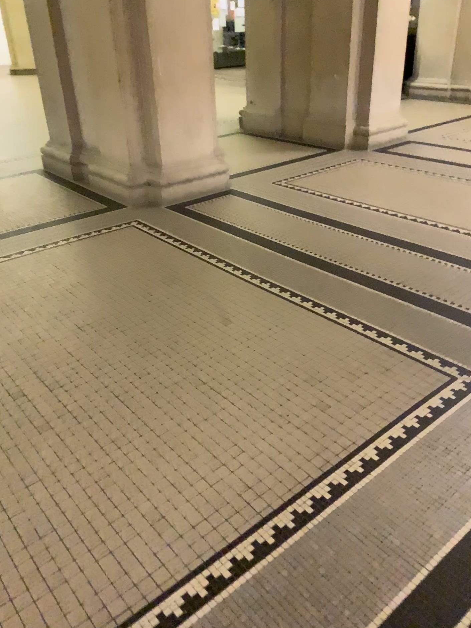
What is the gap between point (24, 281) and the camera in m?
3.11

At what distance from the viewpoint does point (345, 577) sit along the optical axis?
4.61 ft

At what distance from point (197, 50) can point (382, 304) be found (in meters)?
2.66

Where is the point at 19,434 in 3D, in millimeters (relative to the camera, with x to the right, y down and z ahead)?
(-789, 440, 1944)

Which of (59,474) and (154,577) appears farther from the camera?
(59,474)

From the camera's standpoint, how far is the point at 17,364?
2340 millimetres

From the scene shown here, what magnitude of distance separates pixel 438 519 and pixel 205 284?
1.79m

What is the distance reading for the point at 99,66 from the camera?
13.9 feet

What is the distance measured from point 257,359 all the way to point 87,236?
1.96m

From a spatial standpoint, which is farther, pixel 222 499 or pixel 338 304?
pixel 338 304

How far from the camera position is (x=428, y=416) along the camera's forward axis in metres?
1.94

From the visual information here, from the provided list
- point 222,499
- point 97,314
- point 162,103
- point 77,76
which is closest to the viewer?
point 222,499

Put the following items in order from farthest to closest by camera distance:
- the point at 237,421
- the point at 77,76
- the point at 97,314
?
the point at 77,76 → the point at 97,314 → the point at 237,421

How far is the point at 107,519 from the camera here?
1596mm

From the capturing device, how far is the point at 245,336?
2482mm

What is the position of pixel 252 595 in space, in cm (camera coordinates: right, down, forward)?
(4, 72, 137)

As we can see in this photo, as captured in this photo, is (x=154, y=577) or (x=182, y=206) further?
(x=182, y=206)

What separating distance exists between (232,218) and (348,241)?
92cm

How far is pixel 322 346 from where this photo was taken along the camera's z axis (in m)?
2.38

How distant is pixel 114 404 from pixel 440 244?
2319 mm

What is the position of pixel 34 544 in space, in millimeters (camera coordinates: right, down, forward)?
(-574, 660, 1526)

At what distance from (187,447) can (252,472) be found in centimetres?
26

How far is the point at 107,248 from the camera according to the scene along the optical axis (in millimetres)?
3507
